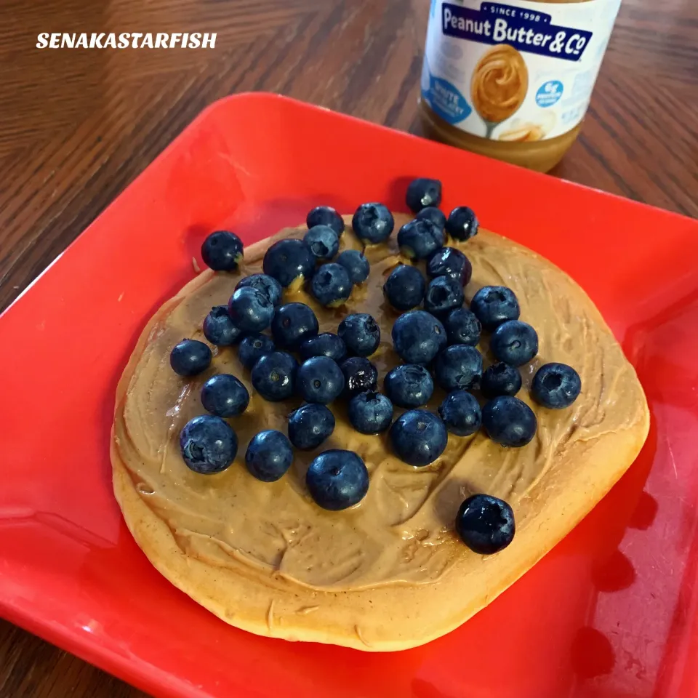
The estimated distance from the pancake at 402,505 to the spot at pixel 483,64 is 5.8 inches.
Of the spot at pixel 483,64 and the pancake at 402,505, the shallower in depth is the pancake at 402,505.
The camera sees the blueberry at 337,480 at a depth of 10.2 inches.
